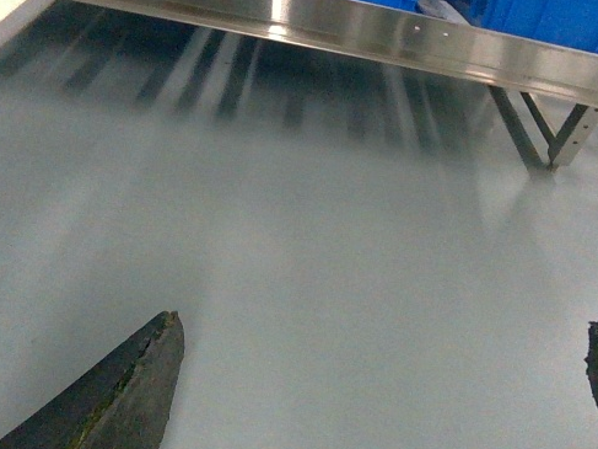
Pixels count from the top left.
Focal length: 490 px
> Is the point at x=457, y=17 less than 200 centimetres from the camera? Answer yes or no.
yes
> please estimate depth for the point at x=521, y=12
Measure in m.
0.93 metres
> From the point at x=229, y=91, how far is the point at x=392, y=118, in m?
0.46 metres
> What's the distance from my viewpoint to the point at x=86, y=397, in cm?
8 centimetres
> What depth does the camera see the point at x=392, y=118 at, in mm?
1375 millimetres
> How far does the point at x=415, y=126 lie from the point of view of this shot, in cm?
136 centimetres
